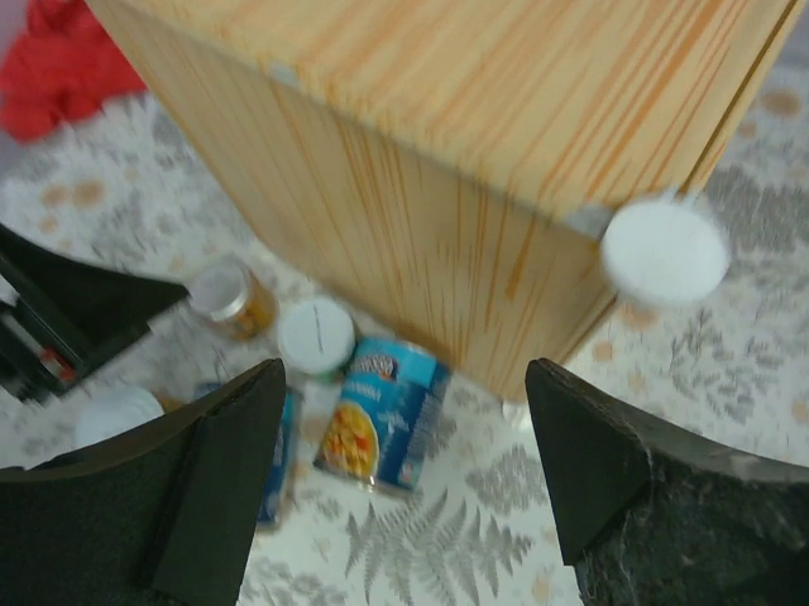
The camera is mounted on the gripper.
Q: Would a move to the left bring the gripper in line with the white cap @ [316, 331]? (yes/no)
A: yes
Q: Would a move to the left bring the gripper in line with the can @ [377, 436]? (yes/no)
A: yes
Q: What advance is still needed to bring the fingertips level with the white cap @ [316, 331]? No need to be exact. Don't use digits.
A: seventeen centimetres
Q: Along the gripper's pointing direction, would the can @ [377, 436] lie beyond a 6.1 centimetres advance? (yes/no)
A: yes
